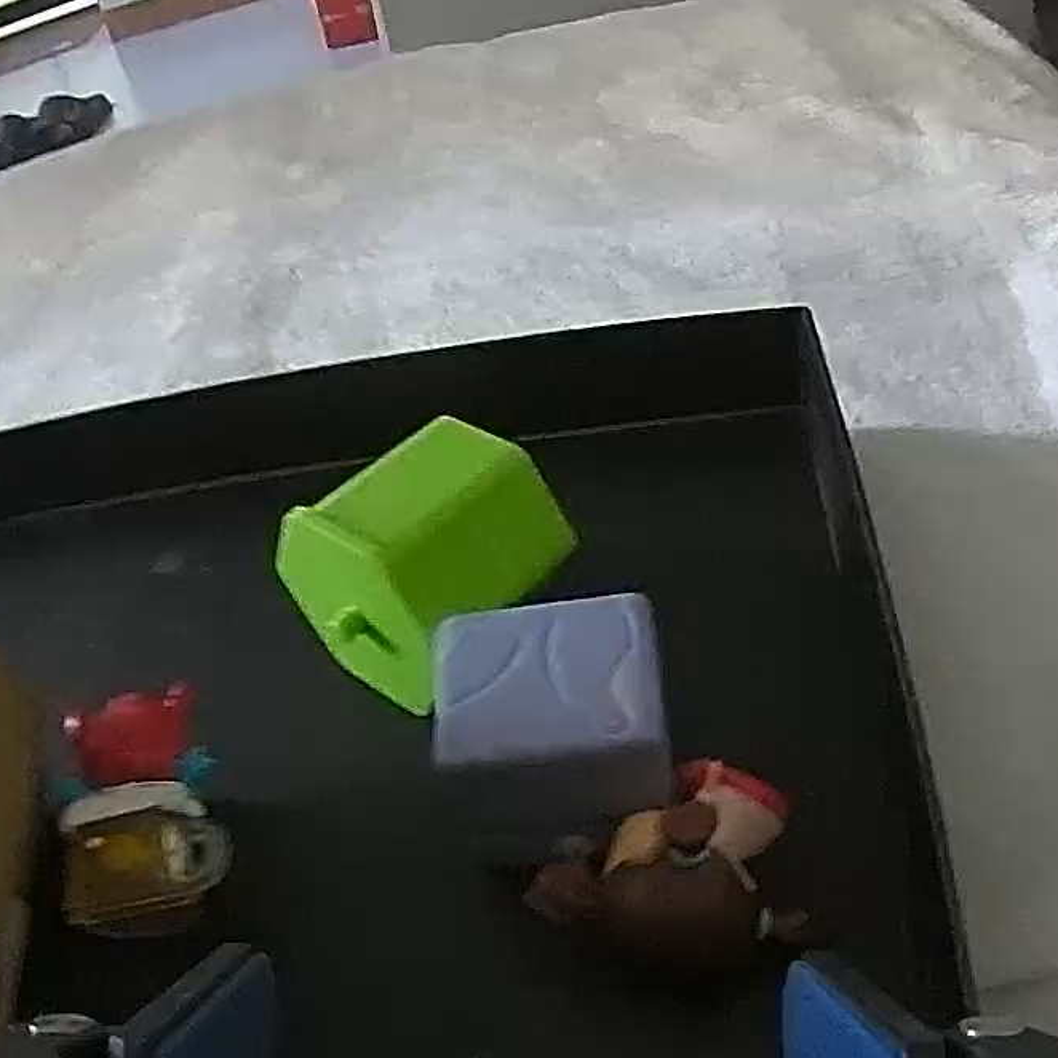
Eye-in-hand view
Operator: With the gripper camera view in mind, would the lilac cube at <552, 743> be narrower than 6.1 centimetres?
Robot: yes
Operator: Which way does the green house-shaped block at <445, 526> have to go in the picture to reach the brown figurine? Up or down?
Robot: down
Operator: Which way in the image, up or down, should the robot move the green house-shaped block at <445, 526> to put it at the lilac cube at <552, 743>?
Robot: down
